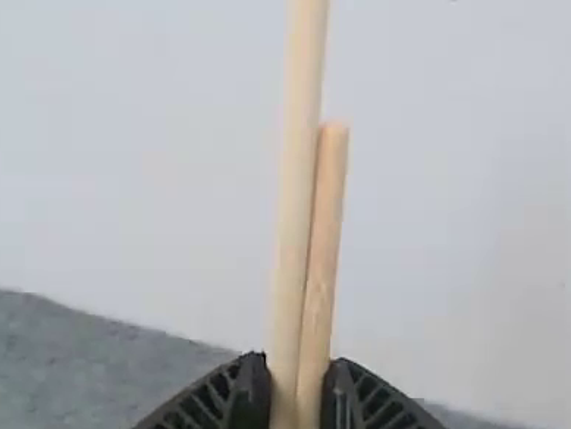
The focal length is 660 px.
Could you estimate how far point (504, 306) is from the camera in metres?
0.439

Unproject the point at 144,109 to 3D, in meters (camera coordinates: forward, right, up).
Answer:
(0.447, -0.091, 0.068)

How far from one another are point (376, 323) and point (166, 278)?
0.167 meters

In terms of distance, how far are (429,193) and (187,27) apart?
0.580 ft

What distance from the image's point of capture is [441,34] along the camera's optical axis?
1.169ft

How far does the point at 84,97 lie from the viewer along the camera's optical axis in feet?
1.497

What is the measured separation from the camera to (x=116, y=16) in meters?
0.417

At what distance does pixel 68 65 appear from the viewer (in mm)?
447

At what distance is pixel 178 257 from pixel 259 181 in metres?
0.103

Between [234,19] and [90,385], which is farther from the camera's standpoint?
[90,385]

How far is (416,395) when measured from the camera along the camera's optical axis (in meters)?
0.489

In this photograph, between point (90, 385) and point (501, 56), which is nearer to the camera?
point (501, 56)

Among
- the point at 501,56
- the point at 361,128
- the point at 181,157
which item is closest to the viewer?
the point at 501,56

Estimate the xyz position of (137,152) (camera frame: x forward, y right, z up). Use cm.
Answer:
(46.7, -10.1, 4.2)

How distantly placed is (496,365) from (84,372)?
30.0 cm

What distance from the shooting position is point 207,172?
458 millimetres

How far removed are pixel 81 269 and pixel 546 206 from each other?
361 mm

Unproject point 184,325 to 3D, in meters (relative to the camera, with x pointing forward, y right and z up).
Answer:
(0.534, -0.080, -0.089)

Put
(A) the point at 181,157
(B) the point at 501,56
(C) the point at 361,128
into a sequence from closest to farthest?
1. (B) the point at 501,56
2. (C) the point at 361,128
3. (A) the point at 181,157

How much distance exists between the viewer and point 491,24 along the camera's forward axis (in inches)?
13.56

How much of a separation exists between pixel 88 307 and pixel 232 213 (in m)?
0.158

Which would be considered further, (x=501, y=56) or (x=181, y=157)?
(x=181, y=157)

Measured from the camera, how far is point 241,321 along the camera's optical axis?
0.524 m
